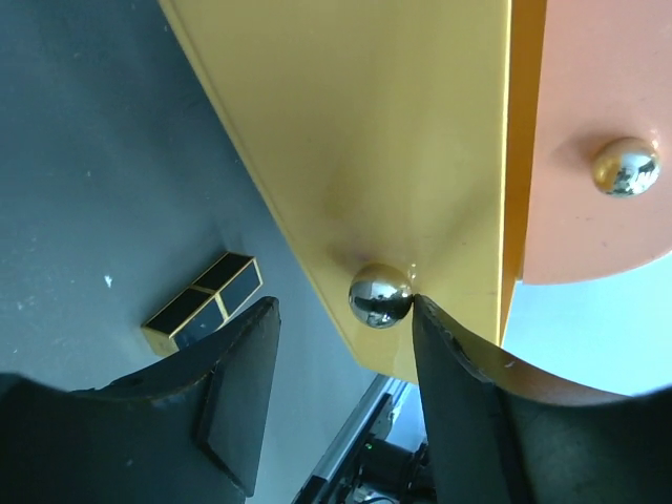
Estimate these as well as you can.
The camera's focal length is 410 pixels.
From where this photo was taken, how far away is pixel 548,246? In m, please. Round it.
0.22
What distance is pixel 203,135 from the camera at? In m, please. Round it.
0.24
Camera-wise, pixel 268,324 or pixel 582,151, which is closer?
pixel 268,324
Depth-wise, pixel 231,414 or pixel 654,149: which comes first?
pixel 231,414
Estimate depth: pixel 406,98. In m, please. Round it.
0.10
